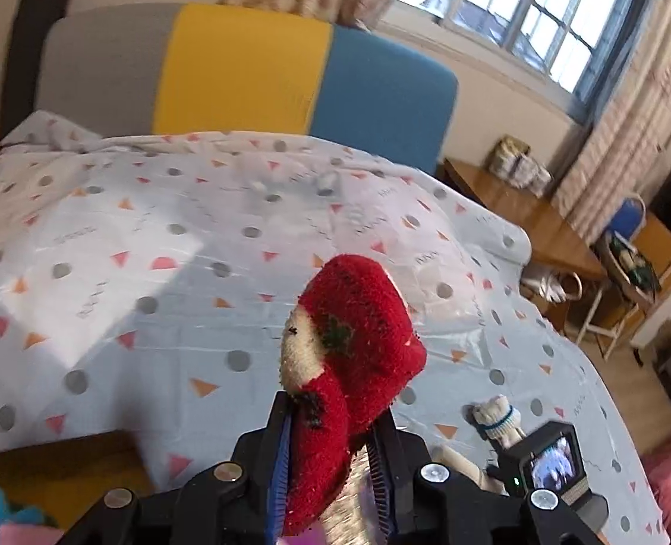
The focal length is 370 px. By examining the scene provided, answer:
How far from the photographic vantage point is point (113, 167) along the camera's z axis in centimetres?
60.2

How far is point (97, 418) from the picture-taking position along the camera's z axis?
0.301 m

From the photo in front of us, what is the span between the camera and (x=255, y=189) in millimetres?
721

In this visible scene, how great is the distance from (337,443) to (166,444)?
311 millimetres

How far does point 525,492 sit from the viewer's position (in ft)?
0.778

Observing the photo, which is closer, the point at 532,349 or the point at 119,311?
the point at 119,311

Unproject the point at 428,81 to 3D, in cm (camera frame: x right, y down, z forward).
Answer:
(24.9, -51.5, 86.1)

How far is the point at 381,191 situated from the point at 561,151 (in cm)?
113.1

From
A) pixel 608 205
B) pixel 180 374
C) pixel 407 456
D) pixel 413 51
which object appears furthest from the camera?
pixel 608 205

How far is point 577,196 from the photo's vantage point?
4.128 feet

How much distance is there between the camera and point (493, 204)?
1050 mm

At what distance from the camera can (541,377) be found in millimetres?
565

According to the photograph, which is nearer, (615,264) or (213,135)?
(213,135)

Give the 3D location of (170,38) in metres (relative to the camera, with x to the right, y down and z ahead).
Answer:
(-0.378, -0.562, 0.669)

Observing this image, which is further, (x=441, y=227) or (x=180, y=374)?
(x=441, y=227)

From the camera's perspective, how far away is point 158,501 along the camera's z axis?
0.062 m

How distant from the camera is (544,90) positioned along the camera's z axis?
1.176 m

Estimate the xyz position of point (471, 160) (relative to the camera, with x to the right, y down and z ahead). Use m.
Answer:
(0.525, -0.443, 1.312)

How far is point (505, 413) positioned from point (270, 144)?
0.720m

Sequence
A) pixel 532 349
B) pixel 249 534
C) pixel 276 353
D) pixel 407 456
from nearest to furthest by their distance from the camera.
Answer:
pixel 249 534, pixel 407 456, pixel 276 353, pixel 532 349

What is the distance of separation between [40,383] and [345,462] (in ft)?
1.284

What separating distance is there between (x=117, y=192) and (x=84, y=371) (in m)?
0.317

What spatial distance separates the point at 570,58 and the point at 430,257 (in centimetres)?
137.7
